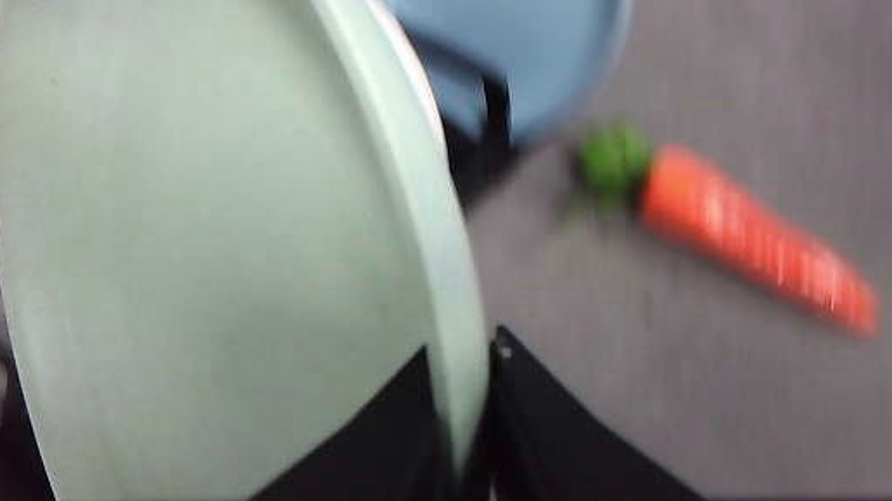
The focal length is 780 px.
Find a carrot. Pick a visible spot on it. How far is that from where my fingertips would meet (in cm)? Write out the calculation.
Where the fingertips would meet: at (472, 353), depth ≈ 13.3 cm
Carrot: at (680, 194), depth ≈ 44.9 cm
Forward = object depth - fingertip depth = 44.9 - 13.3 = 31.6 cm
Right of the fingertips ≈ 11.9 cm
Down from the fingertips ≈ -2.7 cm
Total distance = sqrt(forward^2 + right^2 + down^2) = sqrt(31.6^2 + 11.9^2 + (-2.7)^2) = 33.9 cm
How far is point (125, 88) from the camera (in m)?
0.187
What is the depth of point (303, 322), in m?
0.155
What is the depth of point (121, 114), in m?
0.190
